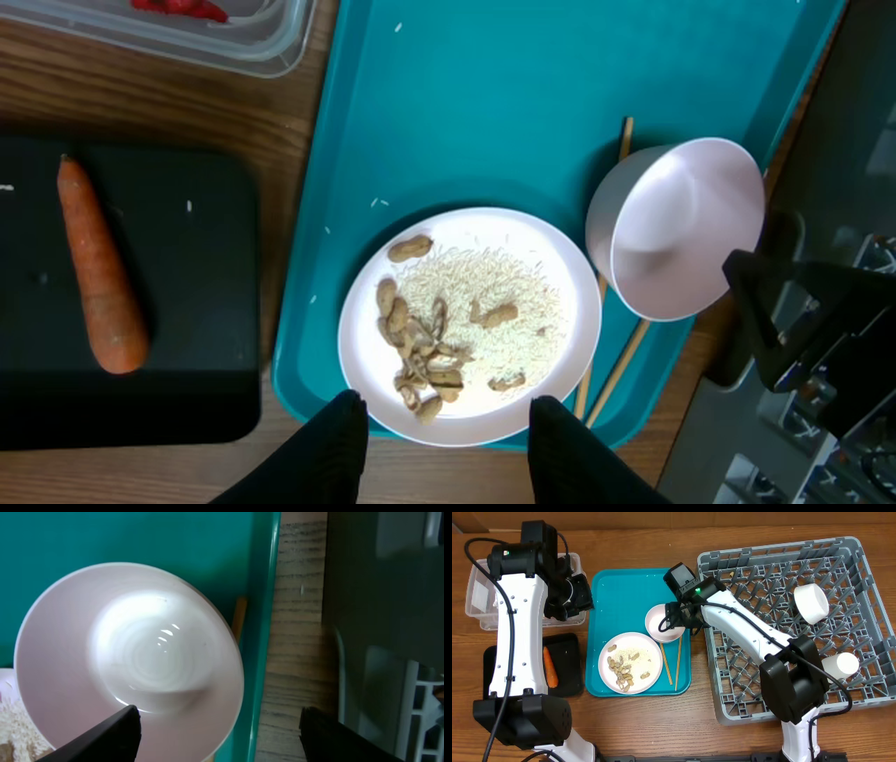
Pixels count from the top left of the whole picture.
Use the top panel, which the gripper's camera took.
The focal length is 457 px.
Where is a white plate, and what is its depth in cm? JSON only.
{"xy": [469, 322], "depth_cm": 31.4}
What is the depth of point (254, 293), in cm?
29.5
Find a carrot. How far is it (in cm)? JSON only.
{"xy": [103, 266], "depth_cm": 25.7}
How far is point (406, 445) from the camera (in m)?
0.364
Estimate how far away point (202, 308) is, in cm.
29.3
